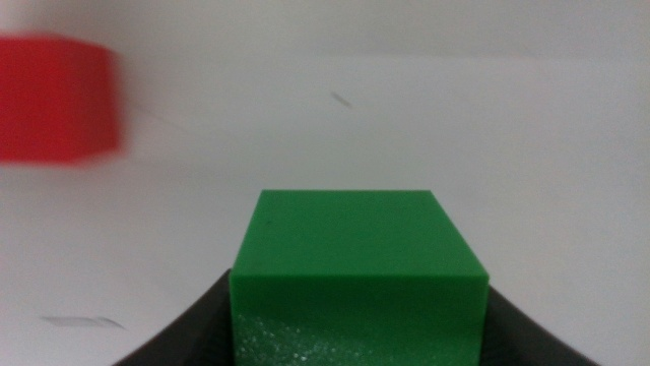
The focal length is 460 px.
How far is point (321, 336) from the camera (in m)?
0.102
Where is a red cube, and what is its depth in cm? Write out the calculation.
Position in the image: (57, 99)
Opposite edges: (61, 36), (61, 165)
Span in the image = 165 - 36 = 129 px
Actual span ~ 4.7 cm
Distance = focal length * actual span / span in the image = 460 * 4.7 / 129 = 16.8 cm
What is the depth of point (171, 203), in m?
0.246
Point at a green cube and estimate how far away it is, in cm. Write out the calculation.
Position in the image: (358, 275)
Opposite edges: (230, 278), (489, 278)
Span in the image = 489 - 230 = 259 px
Actual span ~ 5.8 cm
Distance = focal length * actual span / span in the image = 460 * 5.8 / 259 = 10.3 cm
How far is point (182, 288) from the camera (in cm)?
25.6
